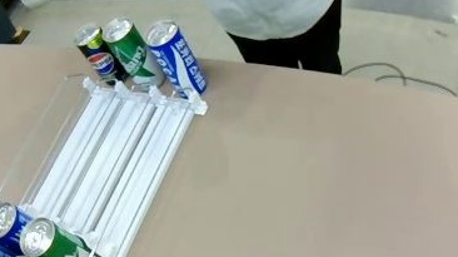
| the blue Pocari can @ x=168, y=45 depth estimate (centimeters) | 63 |
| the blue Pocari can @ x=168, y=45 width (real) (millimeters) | 46 |
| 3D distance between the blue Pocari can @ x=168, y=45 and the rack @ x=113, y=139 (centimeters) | 19 |
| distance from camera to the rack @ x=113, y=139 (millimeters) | 736 |
